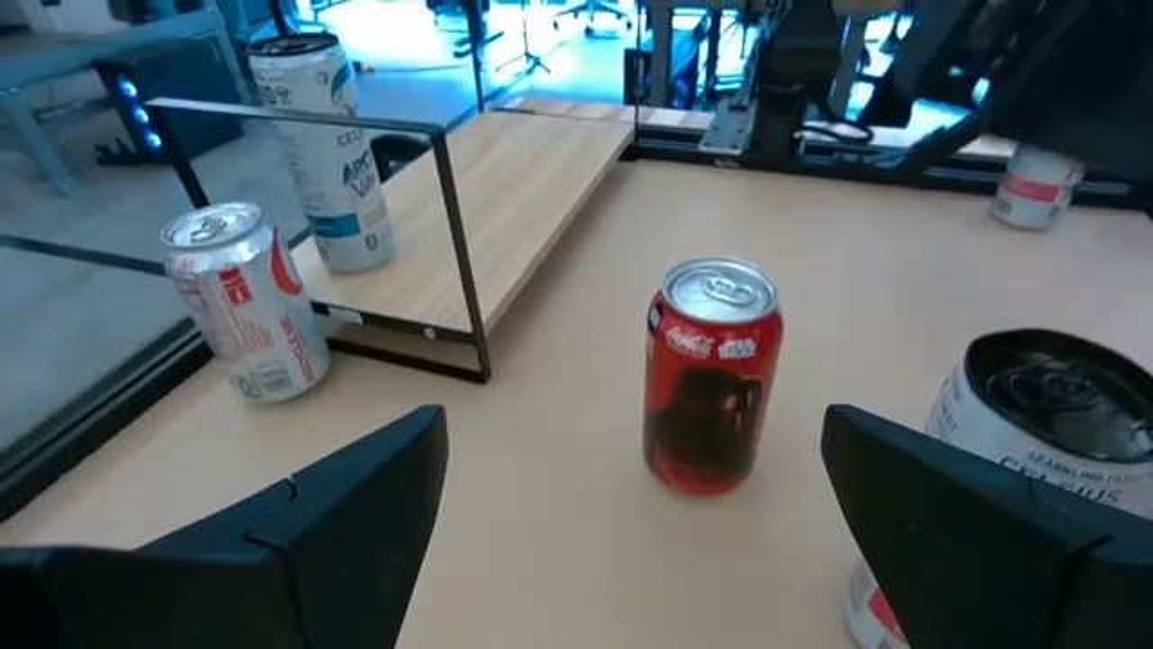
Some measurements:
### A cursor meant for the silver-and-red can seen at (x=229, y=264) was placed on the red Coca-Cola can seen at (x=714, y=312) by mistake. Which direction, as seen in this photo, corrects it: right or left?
left

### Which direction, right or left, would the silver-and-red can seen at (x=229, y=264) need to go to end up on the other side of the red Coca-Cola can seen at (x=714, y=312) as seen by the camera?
right

